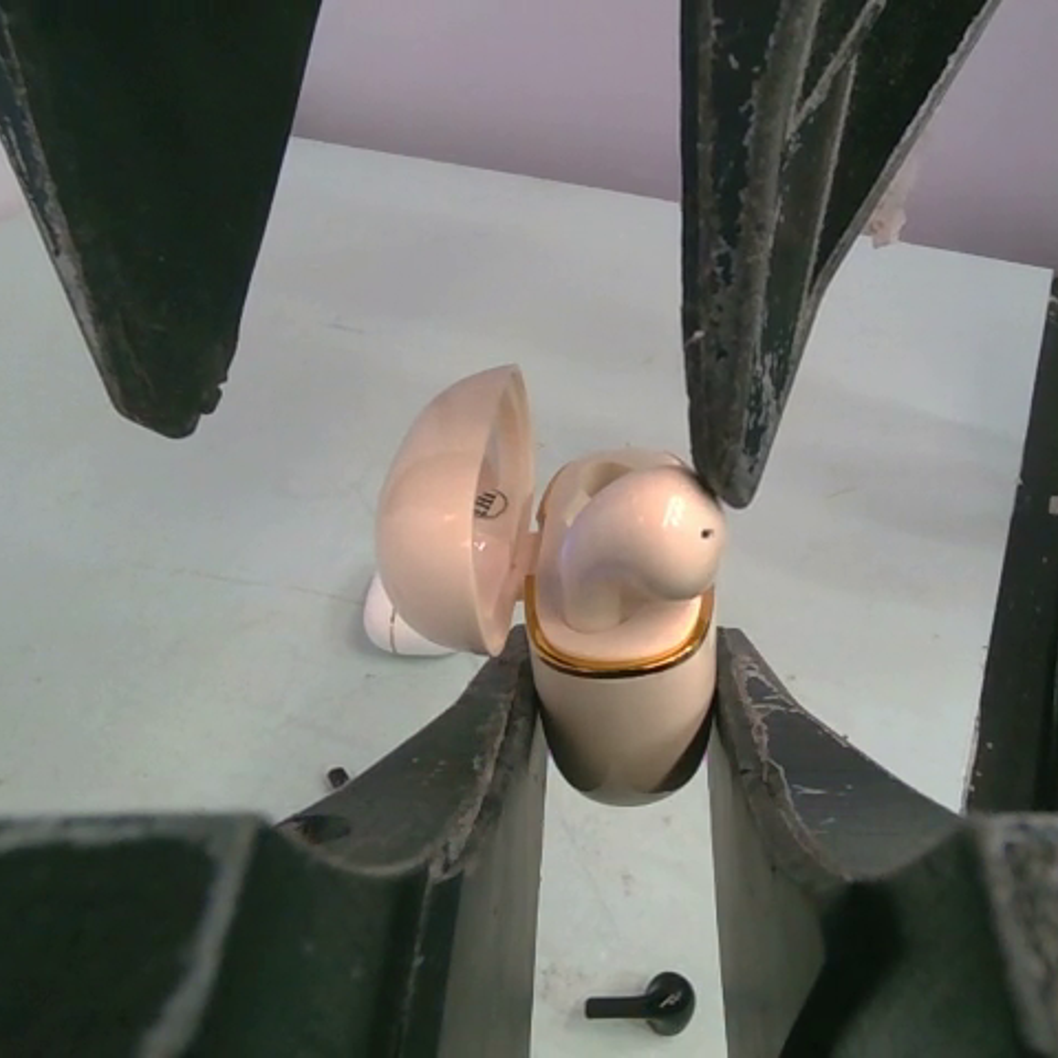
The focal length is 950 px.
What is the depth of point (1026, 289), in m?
0.61
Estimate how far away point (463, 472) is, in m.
0.10
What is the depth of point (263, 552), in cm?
42.1
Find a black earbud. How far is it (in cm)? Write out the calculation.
Pixel: (646, 1003)
Edges: (585, 1003), (695, 1003)
Size in the image = 695 − 585 = 110 px
Physical size ≈ 3.2 cm
Distance = focal length × physical size ÷ size in the image = 950 × 3.2 ÷ 110 = 27.6 cm
